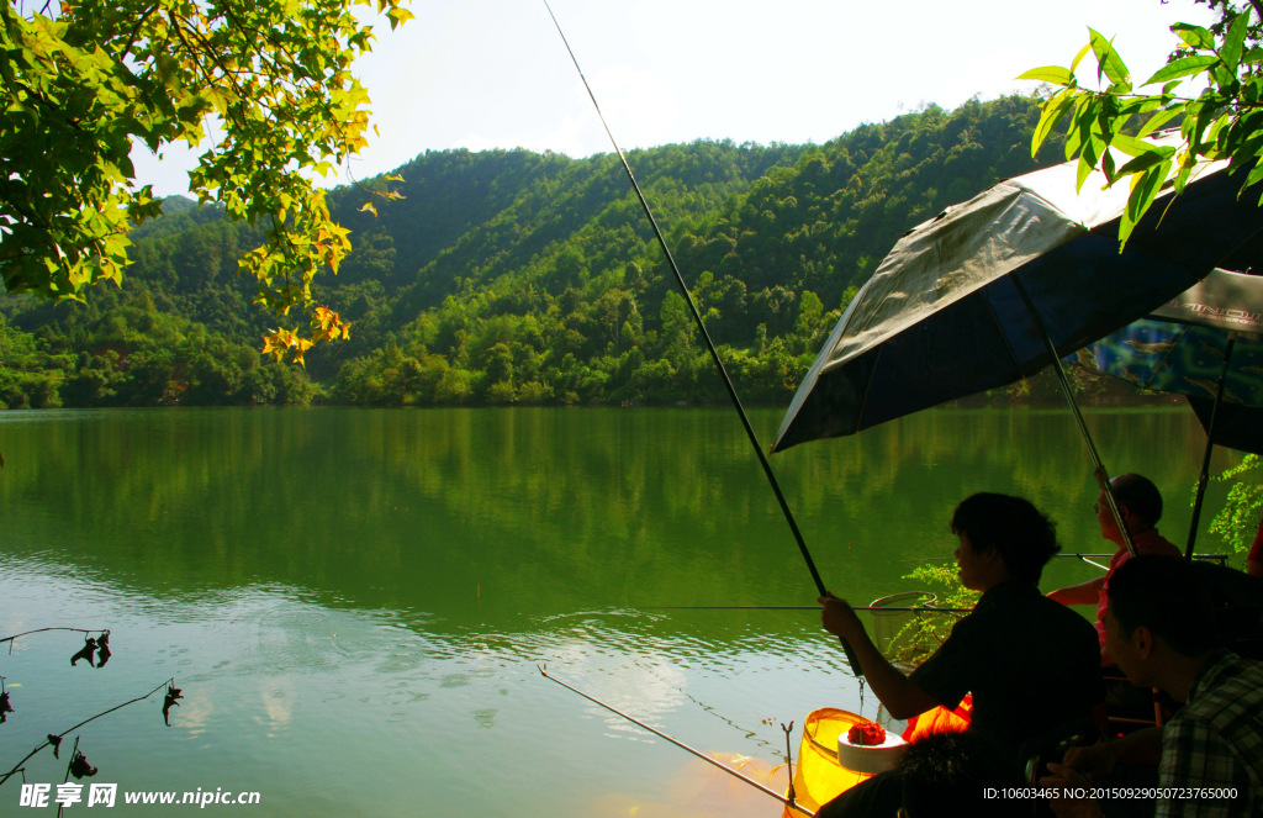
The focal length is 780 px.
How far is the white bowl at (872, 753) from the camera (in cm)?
243.8
